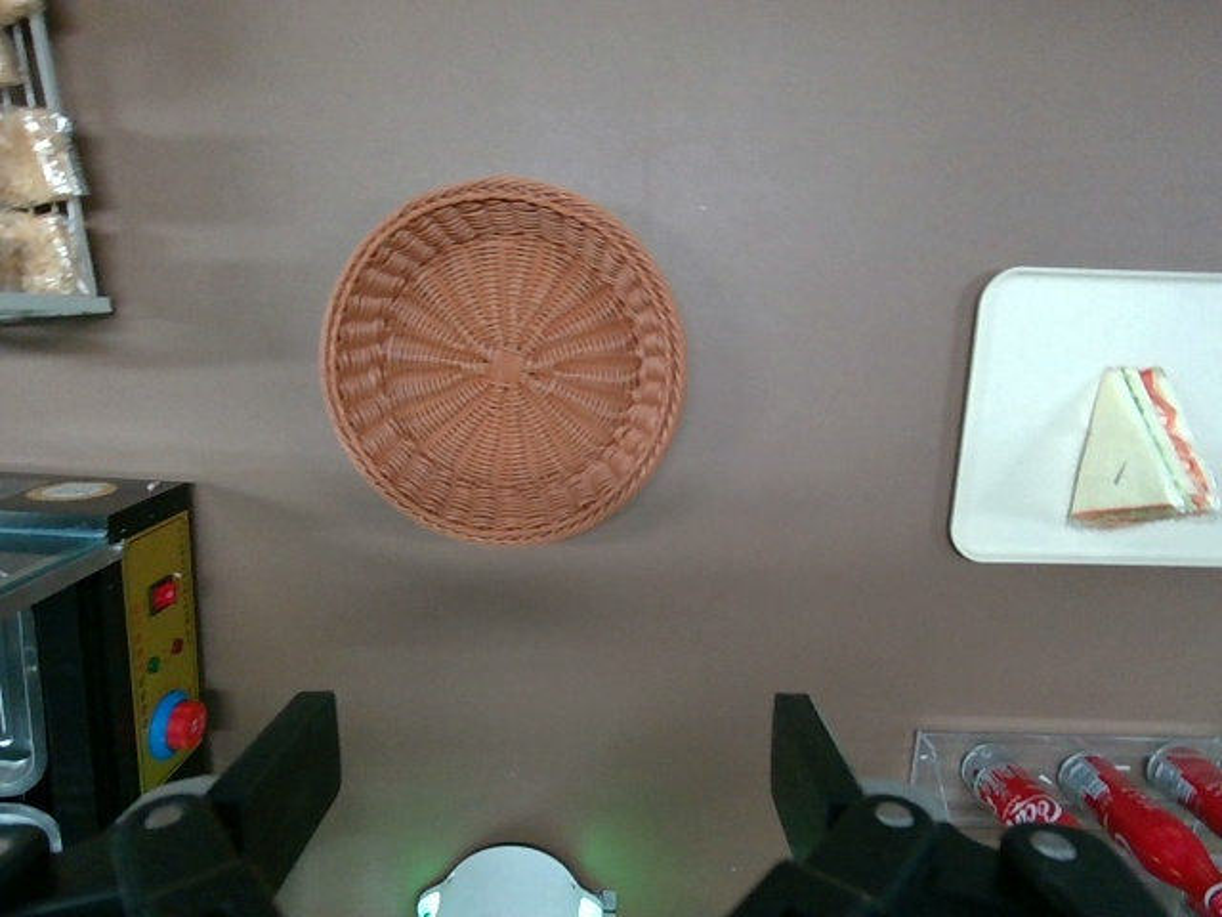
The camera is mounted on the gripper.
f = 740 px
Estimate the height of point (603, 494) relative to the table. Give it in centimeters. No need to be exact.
Approximately 5 centimeters

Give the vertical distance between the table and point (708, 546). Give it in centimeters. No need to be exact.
Approximately 0 centimeters

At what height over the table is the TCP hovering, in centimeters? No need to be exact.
Approximately 51 centimeters

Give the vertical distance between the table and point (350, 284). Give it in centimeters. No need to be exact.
Approximately 5 centimeters

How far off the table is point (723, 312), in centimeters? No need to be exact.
Approximately 0 centimeters

